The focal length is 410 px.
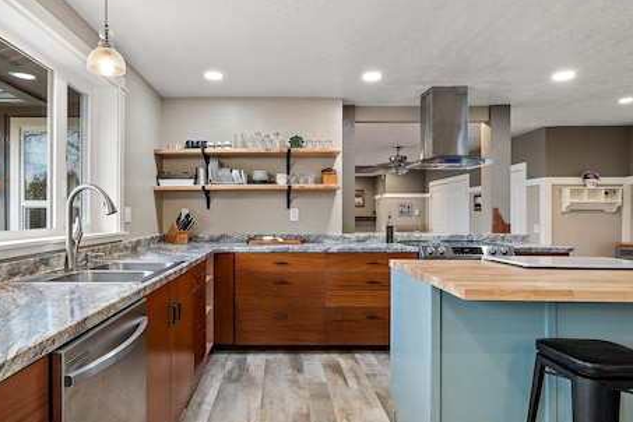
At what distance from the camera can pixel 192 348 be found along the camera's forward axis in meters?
2.33

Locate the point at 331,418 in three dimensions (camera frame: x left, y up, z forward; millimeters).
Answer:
(-77, -1144, 2284)

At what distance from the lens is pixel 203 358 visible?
2712 millimetres

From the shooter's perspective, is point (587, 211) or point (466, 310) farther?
point (587, 211)

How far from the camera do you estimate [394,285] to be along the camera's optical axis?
2.25 m

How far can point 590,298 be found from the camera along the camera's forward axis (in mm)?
1457

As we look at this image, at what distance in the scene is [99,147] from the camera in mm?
2812

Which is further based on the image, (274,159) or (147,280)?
(274,159)

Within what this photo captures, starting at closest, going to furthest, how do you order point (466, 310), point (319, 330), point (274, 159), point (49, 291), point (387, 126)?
1. point (49, 291)
2. point (466, 310)
3. point (319, 330)
4. point (274, 159)
5. point (387, 126)

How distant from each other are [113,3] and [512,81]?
10.5ft

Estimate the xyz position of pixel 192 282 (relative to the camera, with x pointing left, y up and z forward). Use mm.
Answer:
(731, -421, 2352)

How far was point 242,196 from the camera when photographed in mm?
4034

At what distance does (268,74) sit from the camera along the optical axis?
11.1 ft

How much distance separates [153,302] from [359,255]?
211 cm

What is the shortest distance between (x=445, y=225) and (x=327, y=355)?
5827 millimetres

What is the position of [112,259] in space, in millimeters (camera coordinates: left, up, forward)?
(1288, -304, 2488)

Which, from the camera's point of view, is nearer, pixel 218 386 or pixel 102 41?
pixel 102 41

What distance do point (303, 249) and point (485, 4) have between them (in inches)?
80.7

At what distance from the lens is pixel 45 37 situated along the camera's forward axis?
1991 mm

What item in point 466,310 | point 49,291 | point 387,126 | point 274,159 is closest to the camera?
point 49,291

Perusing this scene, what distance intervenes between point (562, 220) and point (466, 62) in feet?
11.6

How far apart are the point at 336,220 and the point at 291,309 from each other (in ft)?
3.65

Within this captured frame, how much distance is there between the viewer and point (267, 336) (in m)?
3.36
